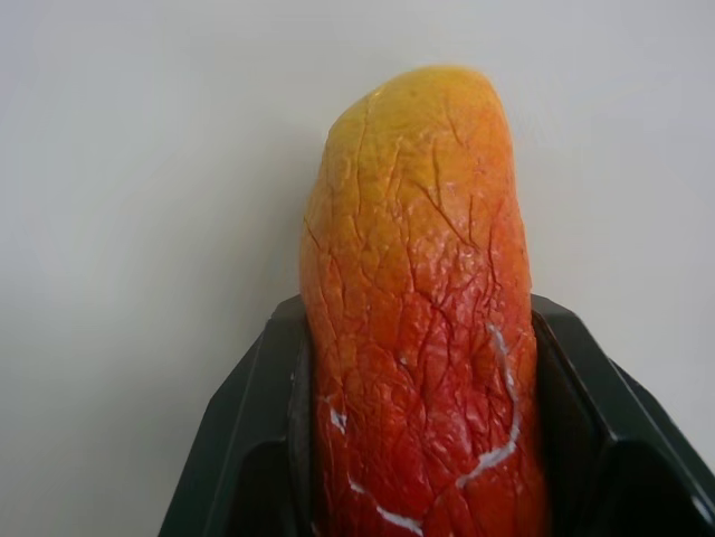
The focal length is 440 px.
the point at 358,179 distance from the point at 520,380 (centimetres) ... 3.9
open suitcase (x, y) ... can't see any open suitcase
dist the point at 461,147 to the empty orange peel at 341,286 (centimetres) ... no empty orange peel in this image
